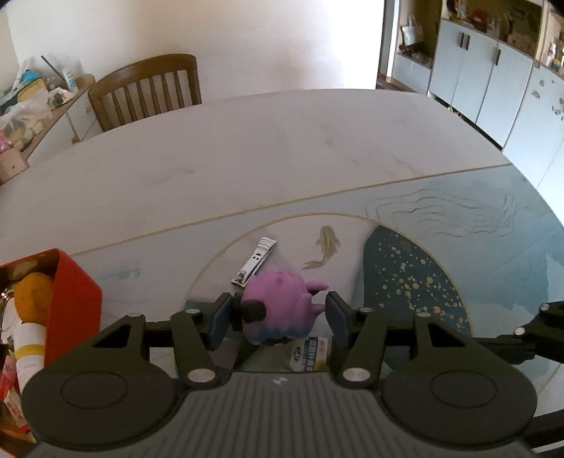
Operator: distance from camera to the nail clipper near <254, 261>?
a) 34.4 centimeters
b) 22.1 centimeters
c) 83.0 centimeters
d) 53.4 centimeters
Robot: b
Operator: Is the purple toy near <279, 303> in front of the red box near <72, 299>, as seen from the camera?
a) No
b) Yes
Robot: b
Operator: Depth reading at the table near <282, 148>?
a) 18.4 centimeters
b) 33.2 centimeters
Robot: b
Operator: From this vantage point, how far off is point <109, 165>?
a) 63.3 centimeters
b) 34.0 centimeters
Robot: b
